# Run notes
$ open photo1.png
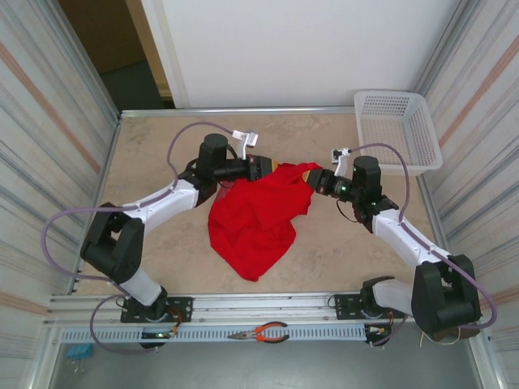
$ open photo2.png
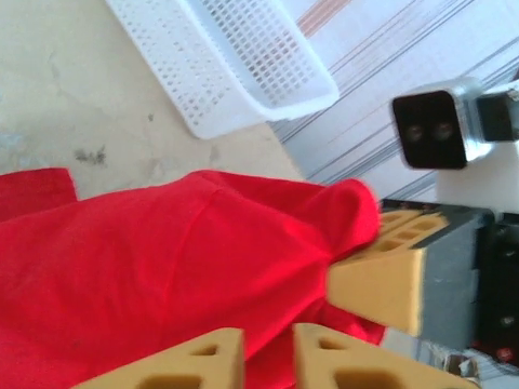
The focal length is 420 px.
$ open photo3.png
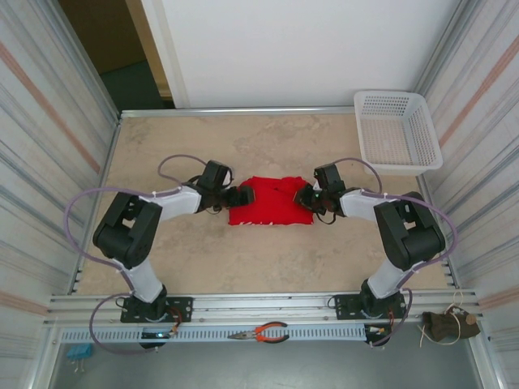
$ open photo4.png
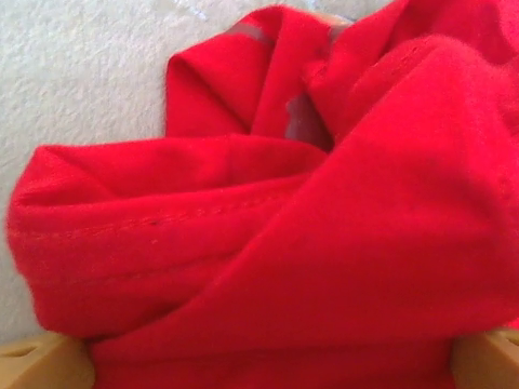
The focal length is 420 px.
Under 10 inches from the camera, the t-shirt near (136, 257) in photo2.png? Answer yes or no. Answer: Yes.
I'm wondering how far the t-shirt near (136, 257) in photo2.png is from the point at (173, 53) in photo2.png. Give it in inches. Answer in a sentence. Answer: A string stretched from the point at (173, 53) in photo2.png to the t-shirt near (136, 257) in photo2.png would measure 12.4 inches.
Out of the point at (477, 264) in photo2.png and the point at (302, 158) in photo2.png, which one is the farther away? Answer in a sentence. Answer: For the point at (477, 264) in photo2.png versus the point at (302, 158) in photo2.png, the deeper object is the point at (302, 158) in photo2.png.
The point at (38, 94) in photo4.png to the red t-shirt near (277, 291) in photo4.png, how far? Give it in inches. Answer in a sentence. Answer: A straight line from the point at (38, 94) in photo4.png to the red t-shirt near (277, 291) in photo4.png would be 2.5 inches long.
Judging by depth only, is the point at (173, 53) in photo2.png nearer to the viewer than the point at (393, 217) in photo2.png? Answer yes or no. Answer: No.
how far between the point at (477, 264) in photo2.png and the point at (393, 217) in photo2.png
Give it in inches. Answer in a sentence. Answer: The estimated distance from the point at (393, 217) in photo2.png to the point at (477, 264) in photo2.png is 1.7 inches.
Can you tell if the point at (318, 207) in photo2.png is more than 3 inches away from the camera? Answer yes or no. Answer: Yes.
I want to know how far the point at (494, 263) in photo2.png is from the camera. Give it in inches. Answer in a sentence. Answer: The distance between the lens and the point at (494, 263) in photo2.png is 7.5 inches.
